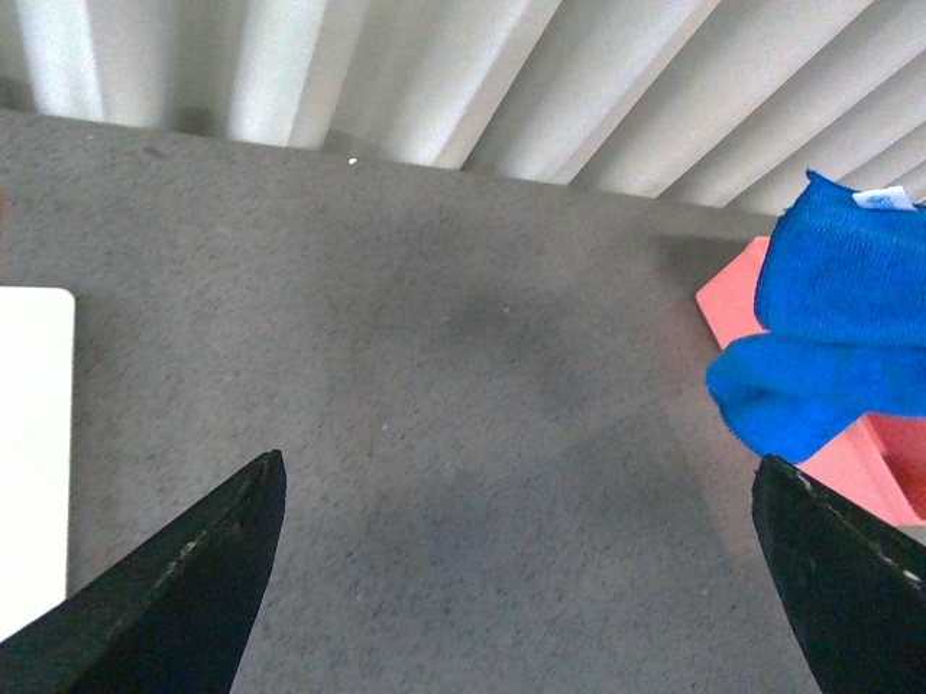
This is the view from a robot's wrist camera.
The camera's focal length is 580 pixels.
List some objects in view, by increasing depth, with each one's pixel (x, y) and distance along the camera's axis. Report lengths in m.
blue cloth: [835, 269]; 0.263 m
blue cloth: [787, 398]; 0.312 m
white board: [36, 324]; 0.359 m

